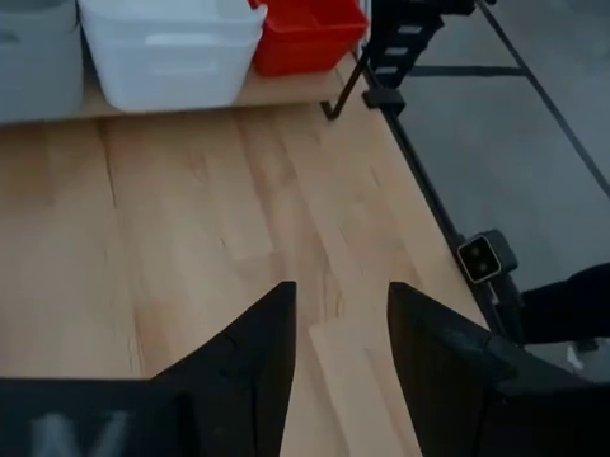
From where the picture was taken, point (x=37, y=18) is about 27.0 cm away.
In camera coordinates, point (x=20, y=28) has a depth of 27.1 cm.
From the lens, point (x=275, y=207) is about 42.4 cm away.
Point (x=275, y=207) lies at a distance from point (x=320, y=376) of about 17.1 cm.
